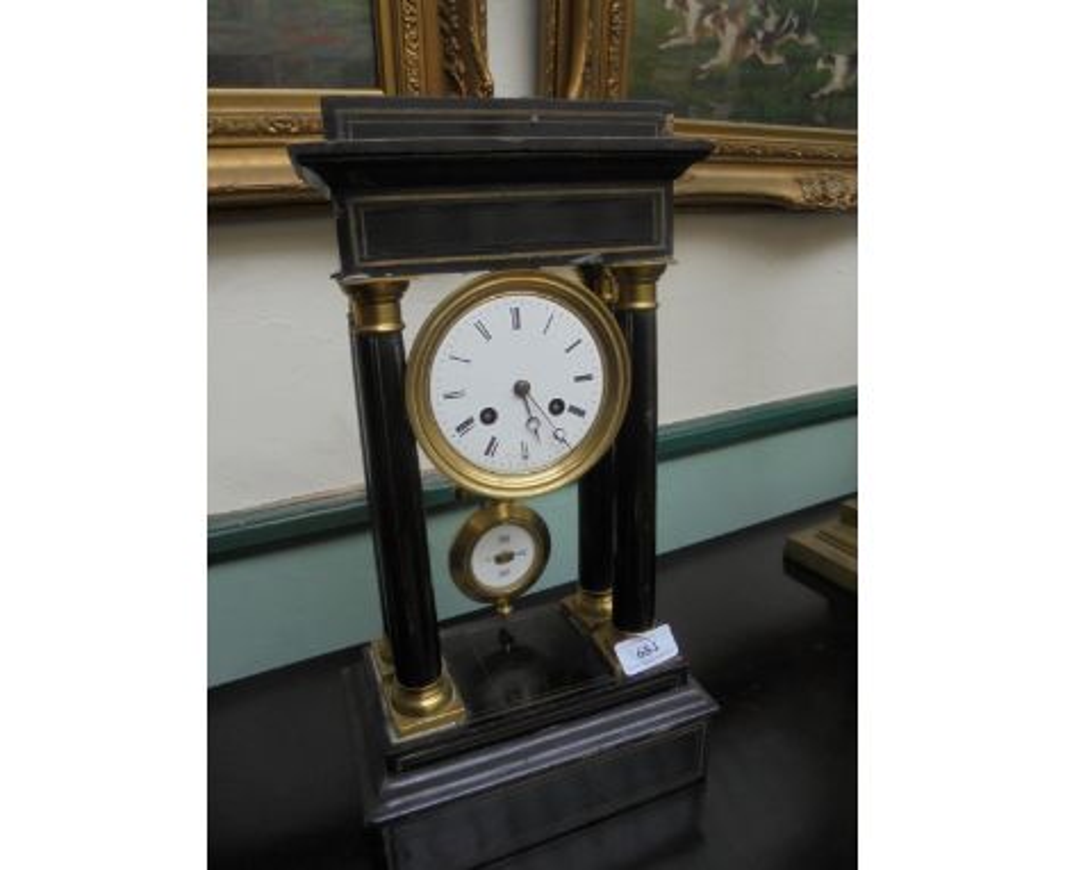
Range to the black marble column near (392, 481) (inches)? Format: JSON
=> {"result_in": 16.1}
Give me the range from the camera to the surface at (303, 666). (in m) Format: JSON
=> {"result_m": 0.592}
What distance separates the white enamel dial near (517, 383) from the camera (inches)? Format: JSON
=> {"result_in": 16.3}
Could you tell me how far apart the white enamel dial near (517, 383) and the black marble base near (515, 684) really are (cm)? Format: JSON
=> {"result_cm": 16.7}
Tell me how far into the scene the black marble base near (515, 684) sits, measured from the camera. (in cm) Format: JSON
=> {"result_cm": 46.0}
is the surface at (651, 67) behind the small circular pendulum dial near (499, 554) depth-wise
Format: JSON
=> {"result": true}
